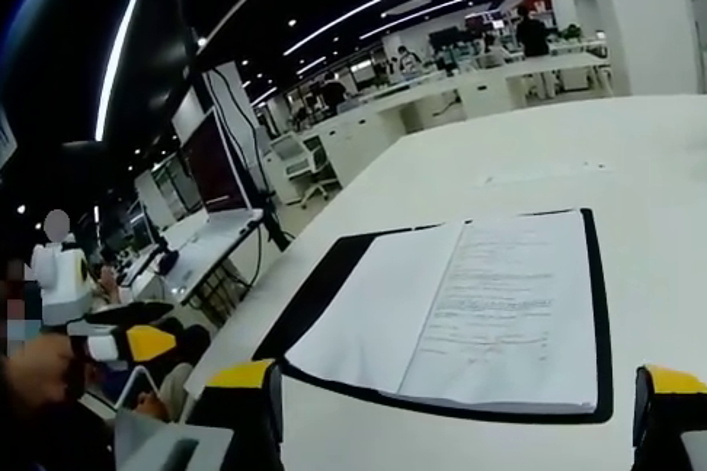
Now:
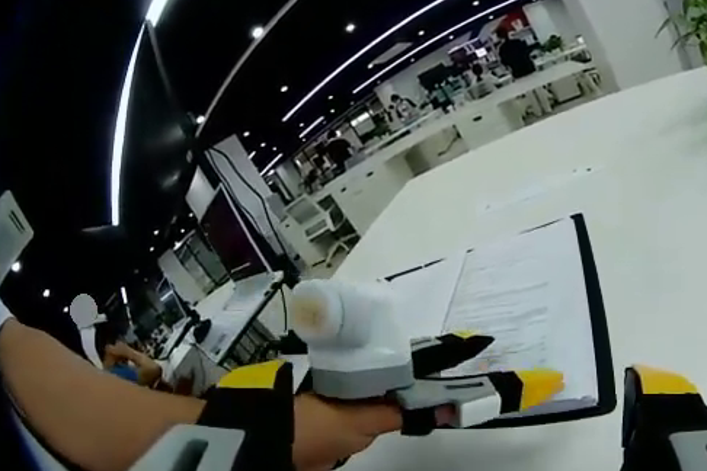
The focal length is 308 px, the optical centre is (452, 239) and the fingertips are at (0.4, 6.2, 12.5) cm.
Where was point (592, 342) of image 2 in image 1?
[595, 346]
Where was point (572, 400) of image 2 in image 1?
[572, 405]
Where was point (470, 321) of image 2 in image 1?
[464, 300]
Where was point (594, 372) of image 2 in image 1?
[595, 377]
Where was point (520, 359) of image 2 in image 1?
[518, 352]
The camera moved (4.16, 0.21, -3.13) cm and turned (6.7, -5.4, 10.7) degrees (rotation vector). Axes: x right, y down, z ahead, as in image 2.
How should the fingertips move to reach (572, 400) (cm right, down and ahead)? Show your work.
Match in image 1: (572, 405)
Lens distortion: too large to triangulate
Estimated depth ≈ 21.7 cm
Right of the camera ≈ 9.9 cm
Down from the camera ≈ 13.4 cm
From the fingertips = (right, down, depth) − fingertips = (9.9, 13.4, 21.7) − (0.4, 6.2, 12.5) = (9.5, 7.2, 9.2) cm
Is that point where the fingertips would close? no
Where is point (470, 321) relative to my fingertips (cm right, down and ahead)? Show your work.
Match in image 1: (464, 300)
Lens distortion: small
With the camera's turn undone = (464, 300) rotated by (-6.7, 5.4, -10.7) degrees = (509, 333)
Shift in x = 509 − 470 = 39 px
Pixels from centre = 509 − 452 = 57 px
Depth = (focal length × move right − pixels from centre × move ahead) / shift = (308 × 4.16 − 57 × (-3.13)) / 39 = (1281.28 − (-178.41)) / 39 = 1459.69 / 39 = 37.4 cm
Right of the camera ≈ 2.2 cm
Down from the camera ≈ 10.3 cm
From the fingertips = (right, down, depth) − fingertips = (2.2, 10.3, 37.4) − (0.4, 6.2, 12.5) = (1.8, 4.1, 24.9) cm
Is that point where the fingertips would close? no
